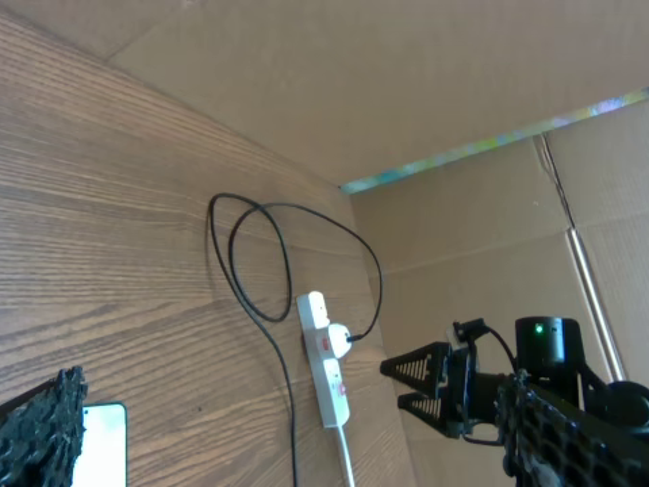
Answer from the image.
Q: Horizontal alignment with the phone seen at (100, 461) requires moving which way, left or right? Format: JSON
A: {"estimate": "left"}
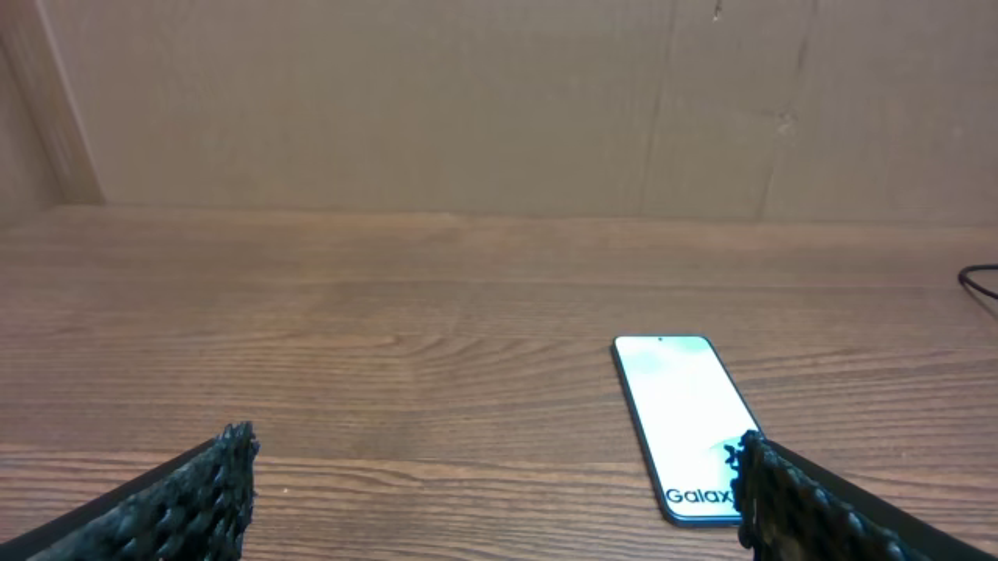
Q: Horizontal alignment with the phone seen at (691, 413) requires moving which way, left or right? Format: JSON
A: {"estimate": "right"}
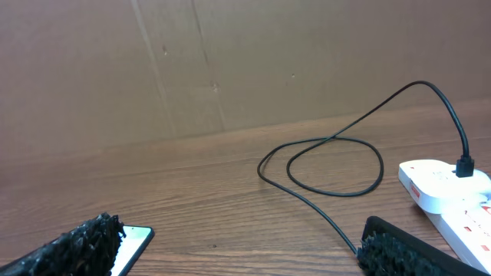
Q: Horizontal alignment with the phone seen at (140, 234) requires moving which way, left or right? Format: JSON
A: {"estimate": "left"}
